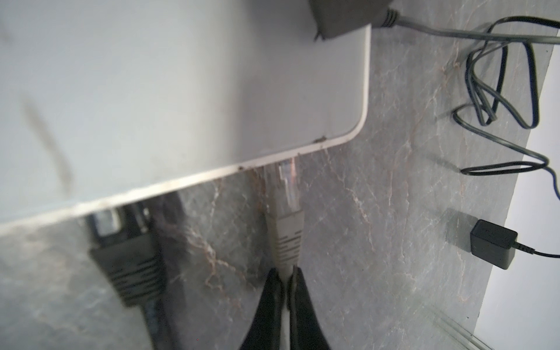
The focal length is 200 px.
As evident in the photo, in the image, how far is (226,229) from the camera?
0.259ft

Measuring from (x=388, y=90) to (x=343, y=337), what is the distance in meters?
0.165

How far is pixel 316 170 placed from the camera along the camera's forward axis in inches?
3.77

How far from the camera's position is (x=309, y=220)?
4.00 inches

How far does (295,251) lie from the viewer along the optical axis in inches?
3.17

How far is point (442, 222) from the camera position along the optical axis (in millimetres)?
193

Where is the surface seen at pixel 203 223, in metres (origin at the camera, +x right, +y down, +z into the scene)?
(-0.030, 0.019, 0.074)

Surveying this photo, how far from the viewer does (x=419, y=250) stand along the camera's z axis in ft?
0.594

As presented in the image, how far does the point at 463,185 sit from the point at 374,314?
0.148 meters

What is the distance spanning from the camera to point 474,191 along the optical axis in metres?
0.220

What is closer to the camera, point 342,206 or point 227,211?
point 227,211

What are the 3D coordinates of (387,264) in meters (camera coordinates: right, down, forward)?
(0.083, 0.072, 0.155)

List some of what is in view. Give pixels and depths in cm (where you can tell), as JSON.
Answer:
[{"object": "grey network plug", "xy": [286, 206]}, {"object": "black network plug", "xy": [127, 263], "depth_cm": 5.9}, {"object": "black adapter", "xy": [492, 243], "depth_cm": 23.2}]

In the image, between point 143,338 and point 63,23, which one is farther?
point 143,338

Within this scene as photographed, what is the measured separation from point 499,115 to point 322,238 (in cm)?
24.1

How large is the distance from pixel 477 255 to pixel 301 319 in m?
0.331

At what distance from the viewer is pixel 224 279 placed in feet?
0.276

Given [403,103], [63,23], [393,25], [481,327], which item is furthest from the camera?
[481,327]
